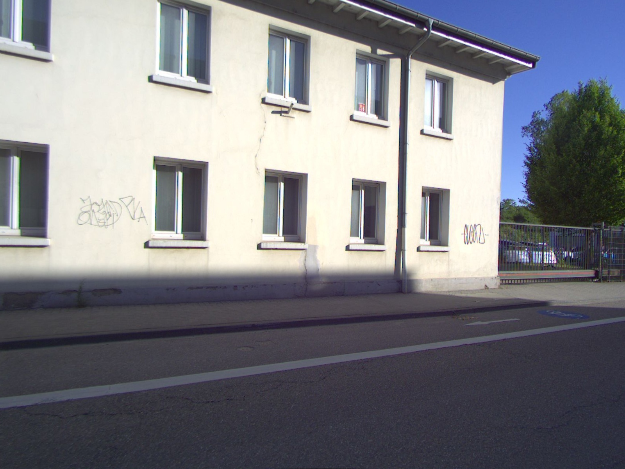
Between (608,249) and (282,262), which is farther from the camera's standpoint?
(608,249)

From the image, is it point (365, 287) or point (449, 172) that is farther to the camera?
point (449, 172)

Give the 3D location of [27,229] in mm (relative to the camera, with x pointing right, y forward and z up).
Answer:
(-4924, 6806, 82)

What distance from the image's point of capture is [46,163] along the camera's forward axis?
21.9 ft

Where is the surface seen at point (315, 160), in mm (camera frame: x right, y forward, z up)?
(70, 8916, 1653)

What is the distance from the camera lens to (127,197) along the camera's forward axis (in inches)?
283

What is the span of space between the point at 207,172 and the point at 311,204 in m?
2.40

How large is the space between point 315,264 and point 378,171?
2.82m

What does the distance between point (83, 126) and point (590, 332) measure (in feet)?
31.2

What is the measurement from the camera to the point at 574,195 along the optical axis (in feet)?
57.4

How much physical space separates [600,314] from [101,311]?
10.1m

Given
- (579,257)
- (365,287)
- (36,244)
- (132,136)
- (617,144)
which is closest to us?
(36,244)

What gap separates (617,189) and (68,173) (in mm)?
17718

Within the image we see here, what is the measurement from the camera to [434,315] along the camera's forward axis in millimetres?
7923

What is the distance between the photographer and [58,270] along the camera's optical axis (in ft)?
22.2

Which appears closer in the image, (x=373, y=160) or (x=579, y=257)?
(x=373, y=160)

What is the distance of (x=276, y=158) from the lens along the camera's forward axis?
8485 mm

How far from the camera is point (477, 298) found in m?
9.60

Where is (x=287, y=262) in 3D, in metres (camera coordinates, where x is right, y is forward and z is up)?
(-0.56, 8.61, -0.61)

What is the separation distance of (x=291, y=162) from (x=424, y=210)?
429cm

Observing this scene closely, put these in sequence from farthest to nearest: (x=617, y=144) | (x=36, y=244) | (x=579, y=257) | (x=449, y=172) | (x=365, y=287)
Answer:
(x=579, y=257)
(x=617, y=144)
(x=449, y=172)
(x=365, y=287)
(x=36, y=244)

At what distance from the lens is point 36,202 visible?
7.07m

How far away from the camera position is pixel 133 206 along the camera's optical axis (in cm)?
726
